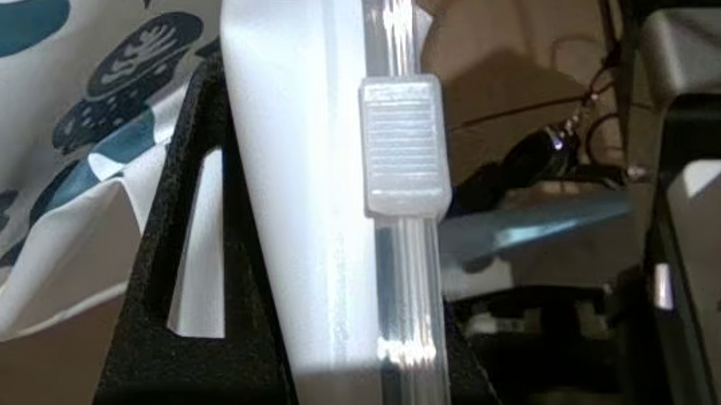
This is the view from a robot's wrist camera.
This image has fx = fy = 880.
> Which is nearer to the camera, would you say: the point at (708, 170) or the point at (528, 327)?
The point at (708, 170).
> For my depth test, please say which of the point at (484, 103) and the point at (595, 201) is the farther object.
The point at (484, 103).
> At what distance from the camera does the point at (584, 32) appear?
1.205 m.
> Which object, the point at (541, 251) or the point at (548, 83), has more distance to the camera?
The point at (548, 83).
